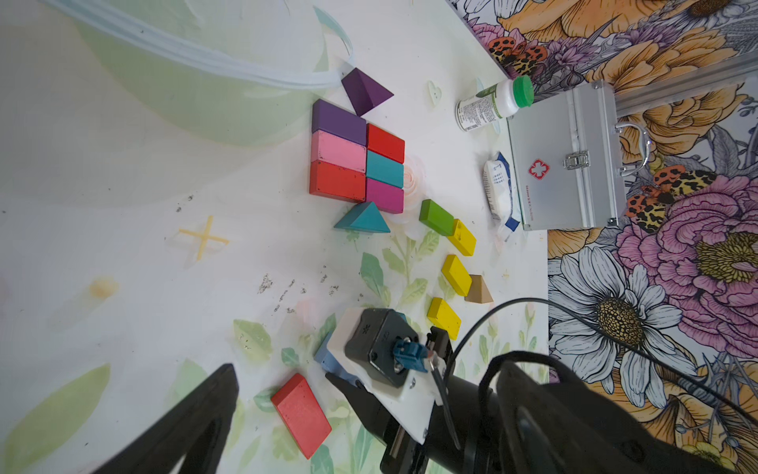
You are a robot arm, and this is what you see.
Prompt: Up or down, going by the wrist camera, to point the end effector at the white bottle at pixel <501, 99>? Tell me briefly.
Response: The answer is up.

Prompt: Give me the fingertip distance to the teal rectangle at pixel <385, 170>. Tell me briefly.
Response: The gap is 25.1 cm.

Prompt: what's the side-to-side gap from the fingers to the white bottle at pixel <501, 99>
Tell me briefly.
Response: 19.5 cm to the right, roughly.

Prompt: Would the hand remain short of the white bottle at pixel <501, 99> following a 90 cm forward move along its axis?
Response: No

